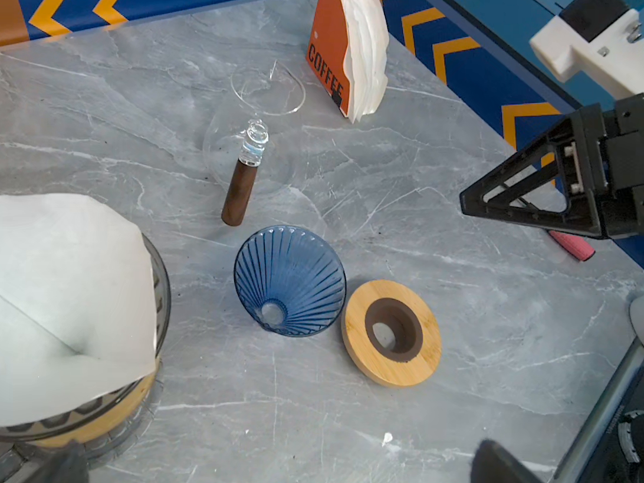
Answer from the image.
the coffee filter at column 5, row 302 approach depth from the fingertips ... 10.9 cm.
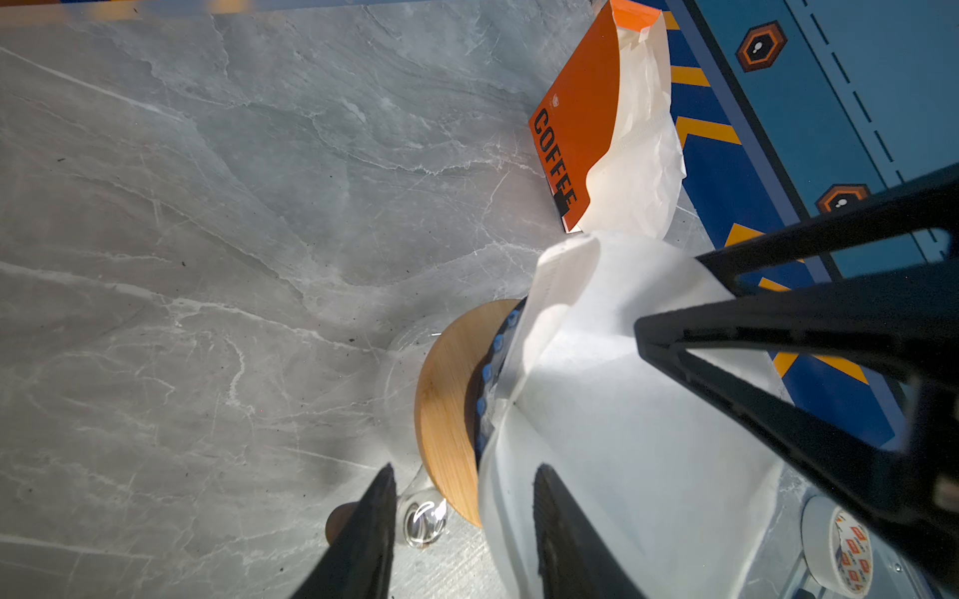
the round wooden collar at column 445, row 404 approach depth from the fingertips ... 5.1 cm.
